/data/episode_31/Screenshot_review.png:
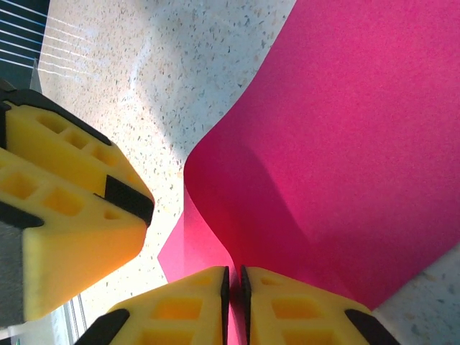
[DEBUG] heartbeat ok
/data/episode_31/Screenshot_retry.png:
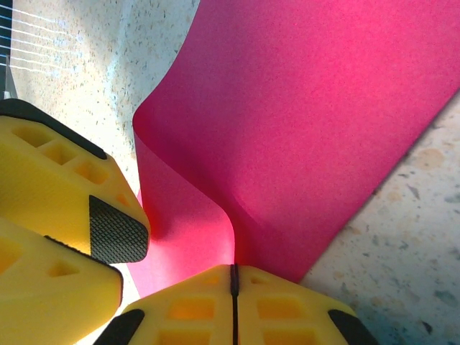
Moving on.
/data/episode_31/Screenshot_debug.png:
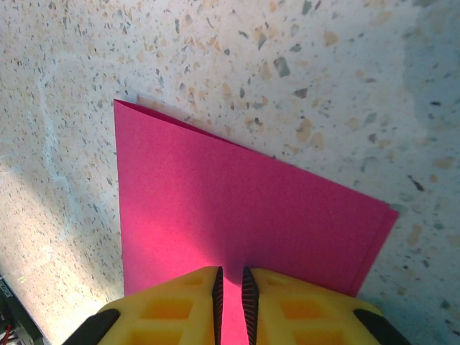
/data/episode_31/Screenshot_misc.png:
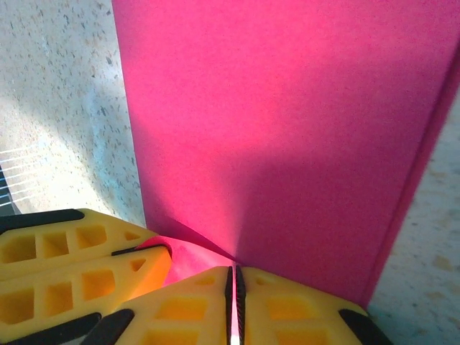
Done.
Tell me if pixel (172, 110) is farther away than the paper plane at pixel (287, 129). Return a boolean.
True

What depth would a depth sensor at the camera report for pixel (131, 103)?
0.110 m

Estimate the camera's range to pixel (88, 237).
0.114 m

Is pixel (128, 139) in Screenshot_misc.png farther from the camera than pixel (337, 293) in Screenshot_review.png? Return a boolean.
True

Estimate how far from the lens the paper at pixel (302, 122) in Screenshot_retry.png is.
0.078 m

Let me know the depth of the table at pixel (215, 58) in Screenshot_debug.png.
0.076 m

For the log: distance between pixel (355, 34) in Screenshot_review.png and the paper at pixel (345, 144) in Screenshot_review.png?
0.037 m

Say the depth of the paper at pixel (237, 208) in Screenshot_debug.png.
0.087 m

